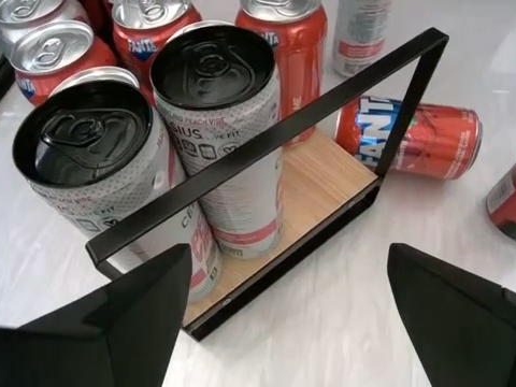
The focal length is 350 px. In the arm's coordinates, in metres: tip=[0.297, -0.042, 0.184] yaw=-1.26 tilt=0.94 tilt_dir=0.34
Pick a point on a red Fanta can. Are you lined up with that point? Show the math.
Red Fanta can: at (424, 135)
Where the gripper would land, going straight down: (281, 358)
Gap right in the picture ≈ 0.129 m
Gap up in the picture ≈ 0.162 m
Picture right, in the arm's axes = (cos(yaw), sin(yaw)) = (cos(-1.26), sin(-1.26)) = (0.306, -0.952)
Picture up, in the arm's axes = (-sin(yaw), cos(yaw)) = (0.952, 0.306)
Move = gap right × picture right + gap up × picture up = 0.129 × (0.306, -0.952) + 0.162 × (0.952, 0.306) = (0.194, -0.073) m
Goal = tip + move = (0.297, -0.042) + (0.194, -0.073) = (0.491, -0.115) m
Length of the move = √(0.194² + (-0.073)²) = 0.207 m
Lined up (within 0.02 m)? 0.207 ≥ 0.02, so no
